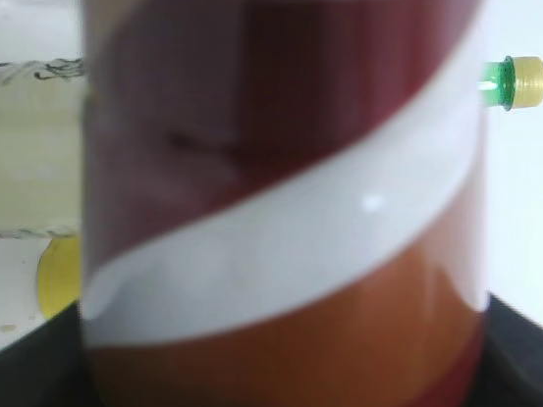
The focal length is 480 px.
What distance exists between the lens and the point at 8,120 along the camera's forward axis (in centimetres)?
9.2

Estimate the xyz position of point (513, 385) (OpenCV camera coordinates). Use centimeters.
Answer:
(3.1, 2.4, 6.3)

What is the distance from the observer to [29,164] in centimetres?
9.3

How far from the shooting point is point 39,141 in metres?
0.092

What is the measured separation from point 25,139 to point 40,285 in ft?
0.382

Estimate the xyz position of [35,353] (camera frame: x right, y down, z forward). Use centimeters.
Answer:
(-3.5, 2.2, 7.6)

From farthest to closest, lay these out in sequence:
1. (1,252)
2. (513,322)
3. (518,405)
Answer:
(1,252)
(513,322)
(518,405)

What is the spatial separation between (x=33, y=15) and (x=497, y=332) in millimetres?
149

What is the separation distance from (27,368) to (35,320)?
13.5 cm

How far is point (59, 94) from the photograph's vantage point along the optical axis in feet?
0.302

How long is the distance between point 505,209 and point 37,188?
31.2cm

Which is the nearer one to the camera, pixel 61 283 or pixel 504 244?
pixel 61 283

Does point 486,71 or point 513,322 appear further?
point 486,71

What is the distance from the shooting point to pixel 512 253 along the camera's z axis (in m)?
0.334

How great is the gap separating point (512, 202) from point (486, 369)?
0.294 metres

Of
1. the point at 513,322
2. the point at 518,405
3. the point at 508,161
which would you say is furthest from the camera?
the point at 508,161

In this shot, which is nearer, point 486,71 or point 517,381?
point 517,381

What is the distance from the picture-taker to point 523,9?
0.984 ft

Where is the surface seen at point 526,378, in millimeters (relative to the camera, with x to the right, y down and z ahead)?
(34, 23, 65)

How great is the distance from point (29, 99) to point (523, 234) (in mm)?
328

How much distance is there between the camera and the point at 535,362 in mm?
69

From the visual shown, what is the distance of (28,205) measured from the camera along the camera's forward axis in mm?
96

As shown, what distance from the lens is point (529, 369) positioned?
0.220 feet
